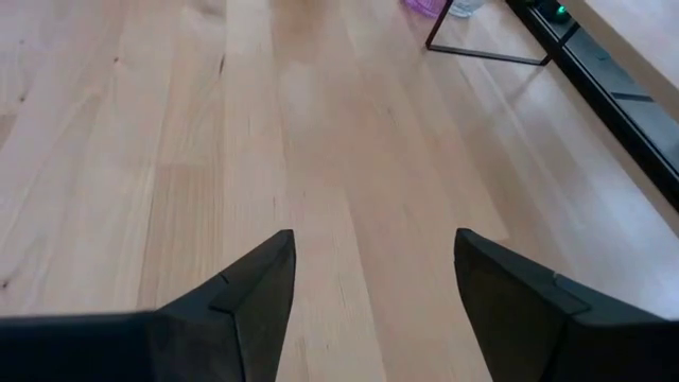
### Between point (567, 146) and point (543, 336), which is further from where the shot was taken?
Point (567, 146).

### What's the depth to point (131, 253)? In inches, please. No need to be exact.
8 inches.

### Less than 7.3 inches between the lens and point (660, 36)?
Nope.

### how far away is point (449, 248) from point (75, 174)
In inches, please. No need to be exact.
11 inches.

### Check whether the distance from the camera to point (449, 248) is below 16 inches.
Yep.

### Point (289, 278) — depth? In inches, please. No need to be exact.
4 inches.

### Point (75, 174) — depth? In inches, please. No need to be exact.
9 inches.

